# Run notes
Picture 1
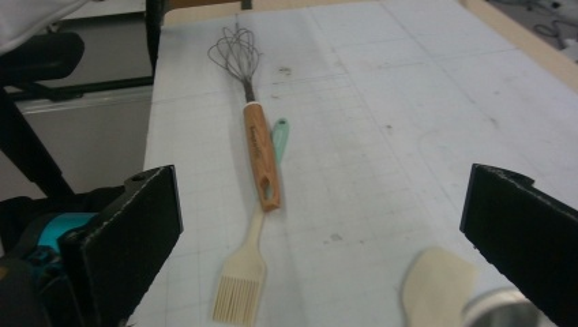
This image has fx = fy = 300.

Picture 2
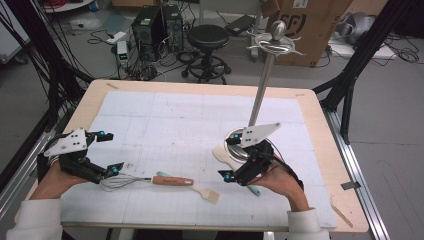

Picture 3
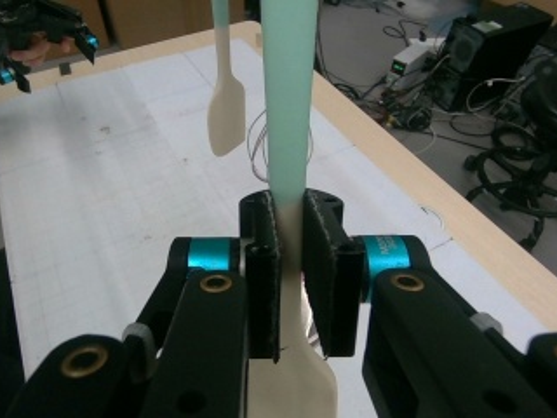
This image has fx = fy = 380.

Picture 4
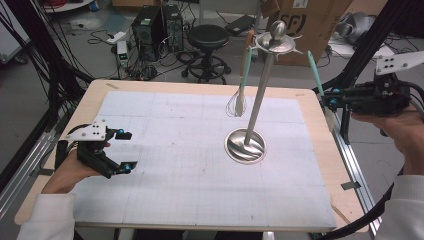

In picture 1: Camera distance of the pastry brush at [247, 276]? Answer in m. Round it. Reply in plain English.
The depth is 0.22 meters.

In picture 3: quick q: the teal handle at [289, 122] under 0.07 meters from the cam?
No.

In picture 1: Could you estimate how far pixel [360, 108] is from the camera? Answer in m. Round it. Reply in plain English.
Estimated at 0.34 meters.

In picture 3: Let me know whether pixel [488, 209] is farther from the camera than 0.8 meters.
Yes.

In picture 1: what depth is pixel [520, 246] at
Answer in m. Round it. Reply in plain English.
About 0.07 meters.

